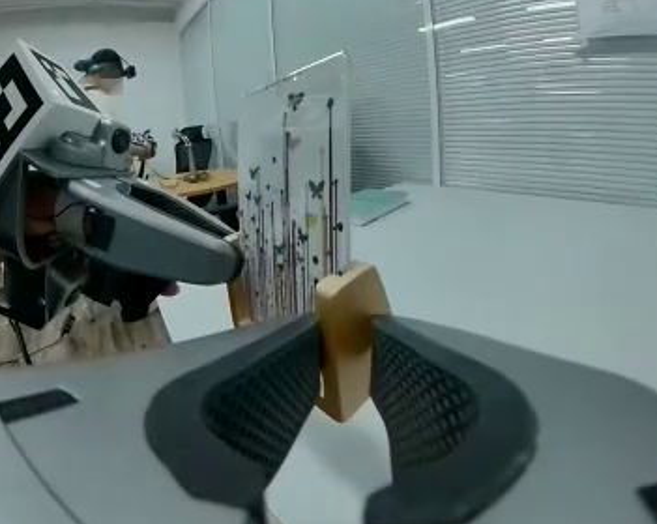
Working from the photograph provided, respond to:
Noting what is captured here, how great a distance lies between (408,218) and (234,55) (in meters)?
2.20

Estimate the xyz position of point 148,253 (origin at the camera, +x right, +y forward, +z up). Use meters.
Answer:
(-0.097, 0.143, 0.000)

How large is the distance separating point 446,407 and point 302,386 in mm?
59

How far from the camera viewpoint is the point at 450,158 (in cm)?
99.2

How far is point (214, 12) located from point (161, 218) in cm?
310.5

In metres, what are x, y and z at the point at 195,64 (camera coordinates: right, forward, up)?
(-1.603, 2.565, 2.153)

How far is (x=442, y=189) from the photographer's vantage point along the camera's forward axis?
0.98m

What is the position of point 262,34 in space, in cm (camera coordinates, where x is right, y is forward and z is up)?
(-51.1, 155.9, 157.2)

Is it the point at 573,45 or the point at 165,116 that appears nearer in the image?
the point at 573,45

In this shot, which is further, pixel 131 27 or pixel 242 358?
pixel 131 27

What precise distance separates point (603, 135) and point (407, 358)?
3.296 ft

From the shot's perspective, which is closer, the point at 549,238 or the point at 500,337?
the point at 500,337

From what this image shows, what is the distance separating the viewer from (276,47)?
150.5 cm

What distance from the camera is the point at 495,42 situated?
2.191ft

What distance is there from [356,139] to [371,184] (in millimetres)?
245

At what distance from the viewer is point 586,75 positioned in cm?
52.2

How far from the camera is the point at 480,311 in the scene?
1.310 feet

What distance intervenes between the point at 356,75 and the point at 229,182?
999 millimetres

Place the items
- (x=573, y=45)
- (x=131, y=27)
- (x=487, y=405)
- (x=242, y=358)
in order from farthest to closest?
(x=131, y=27), (x=573, y=45), (x=242, y=358), (x=487, y=405)

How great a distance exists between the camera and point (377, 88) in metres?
1.10

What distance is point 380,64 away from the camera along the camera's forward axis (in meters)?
1.04

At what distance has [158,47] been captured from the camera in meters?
2.70

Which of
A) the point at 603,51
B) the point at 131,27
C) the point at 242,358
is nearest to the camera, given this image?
the point at 242,358
